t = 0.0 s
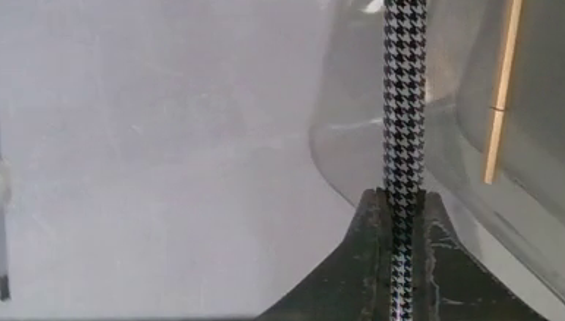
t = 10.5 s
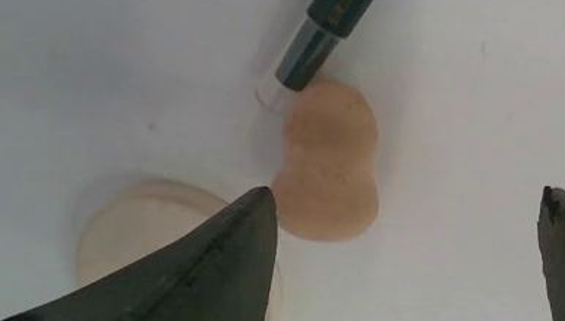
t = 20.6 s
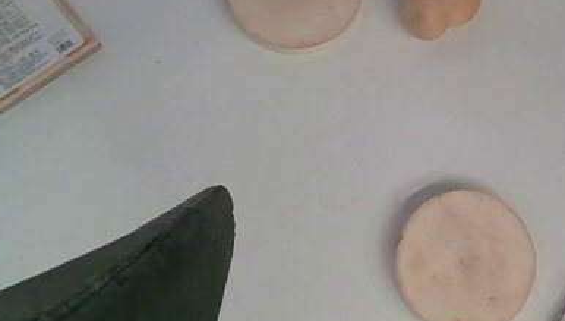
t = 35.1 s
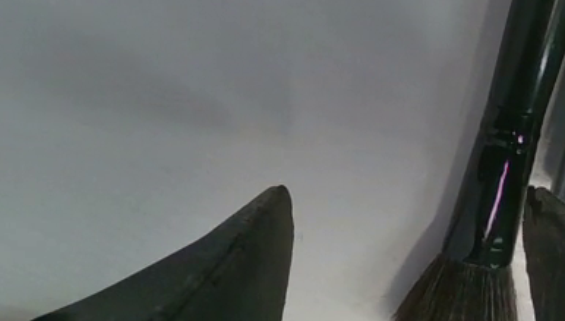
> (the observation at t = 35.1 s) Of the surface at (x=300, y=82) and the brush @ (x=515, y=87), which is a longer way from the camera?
The surface at (x=300, y=82) is the more distant one.
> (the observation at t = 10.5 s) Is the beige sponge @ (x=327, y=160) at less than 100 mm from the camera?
Nope
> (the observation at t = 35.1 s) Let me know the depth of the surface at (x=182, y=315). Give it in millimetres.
Depth: 83 mm.
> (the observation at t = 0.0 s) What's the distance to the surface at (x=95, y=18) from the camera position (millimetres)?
About 416 mm from the camera.
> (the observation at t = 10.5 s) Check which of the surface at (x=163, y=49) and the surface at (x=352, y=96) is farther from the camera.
My answer is the surface at (x=163, y=49).
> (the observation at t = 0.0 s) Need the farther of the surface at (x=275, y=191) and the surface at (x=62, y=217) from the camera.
The surface at (x=275, y=191), I'd say.
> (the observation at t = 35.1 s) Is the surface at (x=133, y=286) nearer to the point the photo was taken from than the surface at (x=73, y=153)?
Yep
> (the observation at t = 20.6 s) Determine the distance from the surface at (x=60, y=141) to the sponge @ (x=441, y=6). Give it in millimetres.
241 mm
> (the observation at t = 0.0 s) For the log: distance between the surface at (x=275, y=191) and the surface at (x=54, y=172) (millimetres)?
Looks like 145 mm.
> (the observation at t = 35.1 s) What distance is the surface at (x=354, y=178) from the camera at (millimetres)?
It's roughly 170 mm from the lens.
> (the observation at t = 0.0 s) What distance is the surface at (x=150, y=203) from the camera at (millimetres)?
I'd say 426 mm.
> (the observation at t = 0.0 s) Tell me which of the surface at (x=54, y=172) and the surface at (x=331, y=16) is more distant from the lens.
I'd go with the surface at (x=331, y=16).
